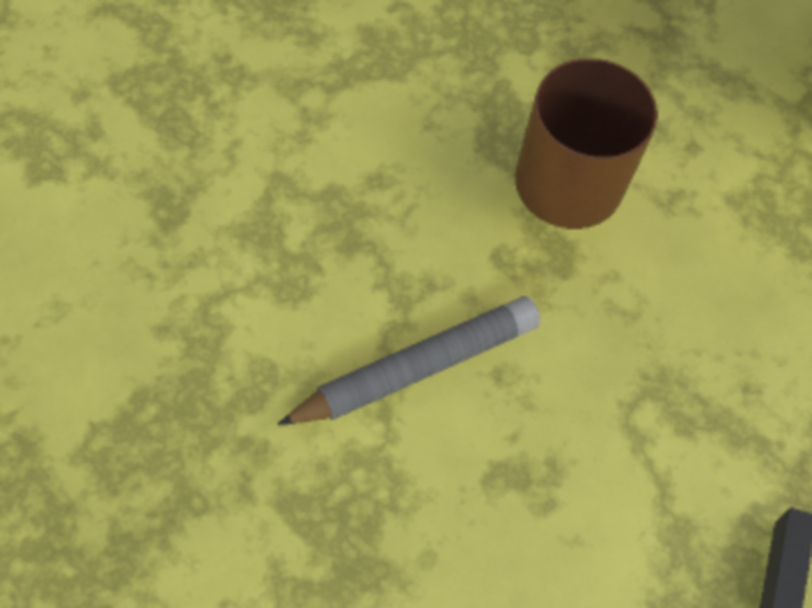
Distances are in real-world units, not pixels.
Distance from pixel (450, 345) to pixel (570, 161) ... 4 in
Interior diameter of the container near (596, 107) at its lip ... 2 in
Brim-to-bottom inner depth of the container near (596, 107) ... 2 in
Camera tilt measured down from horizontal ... 62 degrees
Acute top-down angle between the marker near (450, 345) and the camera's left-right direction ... 28 degrees
